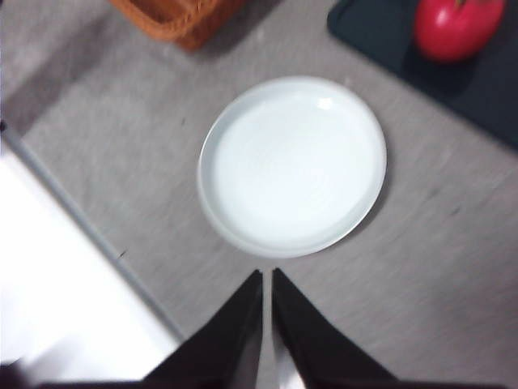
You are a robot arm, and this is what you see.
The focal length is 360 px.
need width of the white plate 18.7 centimetres.
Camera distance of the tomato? 32.7 centimetres.
